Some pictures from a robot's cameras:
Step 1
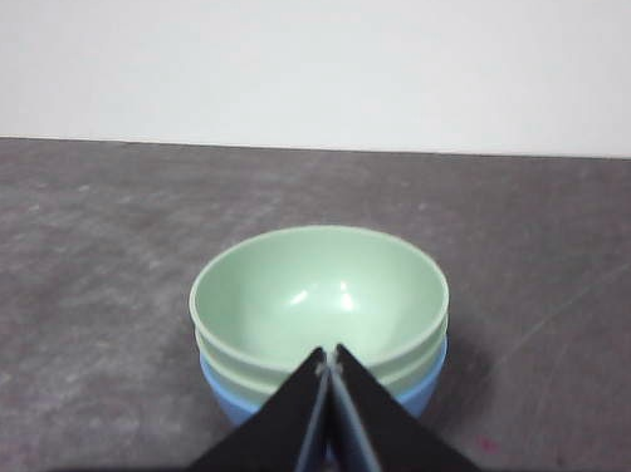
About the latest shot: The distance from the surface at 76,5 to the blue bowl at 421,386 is 772mm.
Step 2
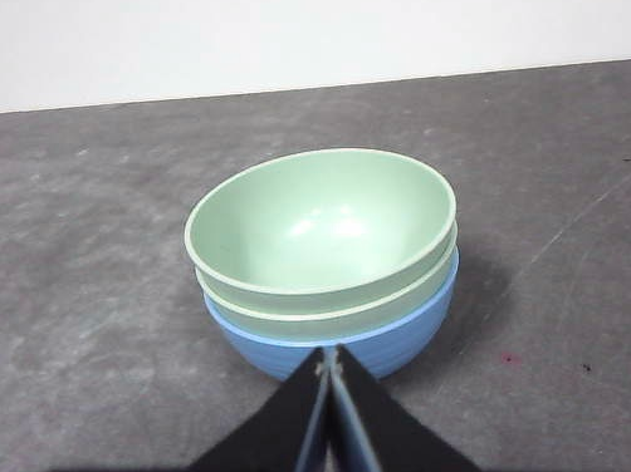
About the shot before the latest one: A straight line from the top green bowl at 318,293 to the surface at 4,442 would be 201mm long.
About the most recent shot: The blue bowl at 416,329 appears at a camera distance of 257mm.
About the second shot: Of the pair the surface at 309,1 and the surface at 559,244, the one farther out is the surface at 309,1.
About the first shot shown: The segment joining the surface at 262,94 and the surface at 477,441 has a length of 605mm.
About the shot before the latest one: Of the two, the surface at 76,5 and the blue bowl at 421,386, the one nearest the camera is the blue bowl at 421,386.
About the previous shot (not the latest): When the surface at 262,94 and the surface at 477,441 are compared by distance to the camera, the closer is the surface at 477,441.
